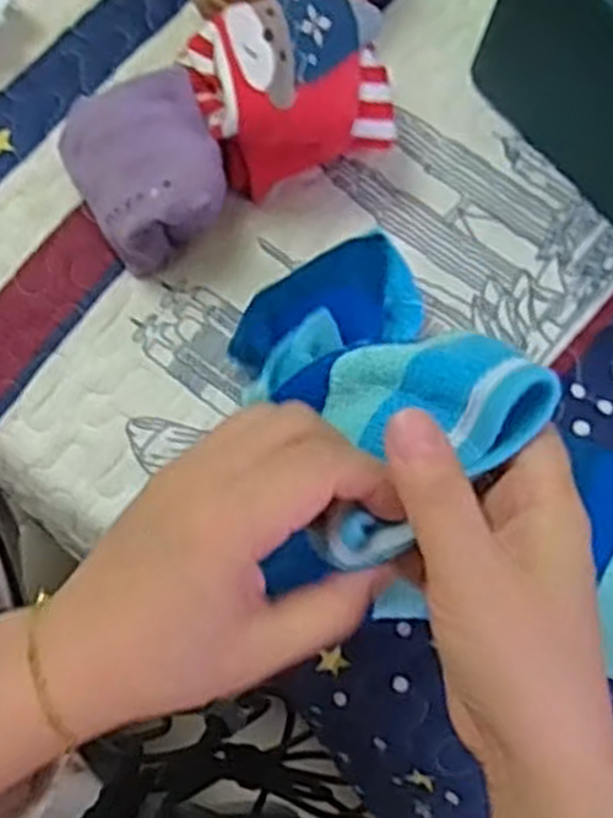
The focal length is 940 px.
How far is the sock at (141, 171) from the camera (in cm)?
43.9
